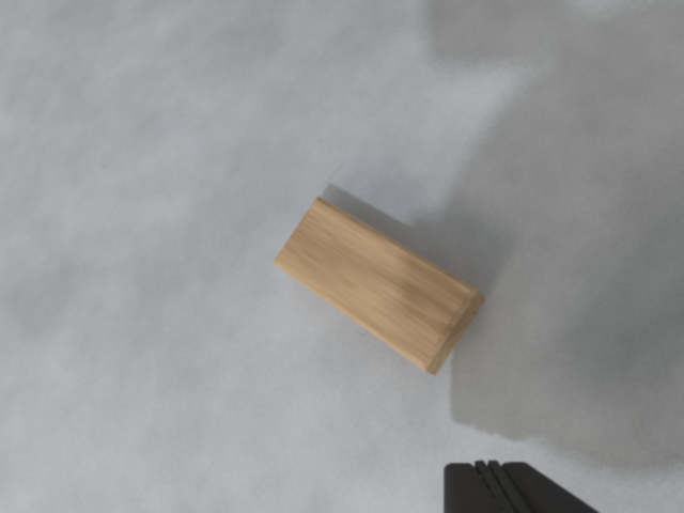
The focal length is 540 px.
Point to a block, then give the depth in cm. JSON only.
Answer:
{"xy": [381, 284], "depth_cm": 15.7}

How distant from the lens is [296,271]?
0.170 meters

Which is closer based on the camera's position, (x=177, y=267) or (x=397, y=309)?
(x=397, y=309)

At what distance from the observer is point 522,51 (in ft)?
0.586

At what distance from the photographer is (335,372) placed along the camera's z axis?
6.69 inches

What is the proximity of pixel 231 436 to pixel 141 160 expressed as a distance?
0.419 ft

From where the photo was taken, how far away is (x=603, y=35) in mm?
169

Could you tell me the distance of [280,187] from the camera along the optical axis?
0.202 meters

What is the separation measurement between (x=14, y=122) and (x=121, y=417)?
0.182m

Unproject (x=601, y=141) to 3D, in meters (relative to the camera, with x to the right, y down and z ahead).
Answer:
(0.076, -0.034, 0.159)

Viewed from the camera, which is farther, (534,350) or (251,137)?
(251,137)

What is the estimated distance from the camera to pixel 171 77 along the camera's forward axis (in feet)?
0.809

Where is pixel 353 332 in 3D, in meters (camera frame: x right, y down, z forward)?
(0.004, 0.024, 0.172)

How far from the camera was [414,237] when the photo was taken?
0.173 metres

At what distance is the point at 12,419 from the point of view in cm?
22.0

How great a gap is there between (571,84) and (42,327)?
0.223 meters

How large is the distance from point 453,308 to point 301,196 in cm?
7.6

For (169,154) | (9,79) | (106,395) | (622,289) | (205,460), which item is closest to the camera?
(622,289)
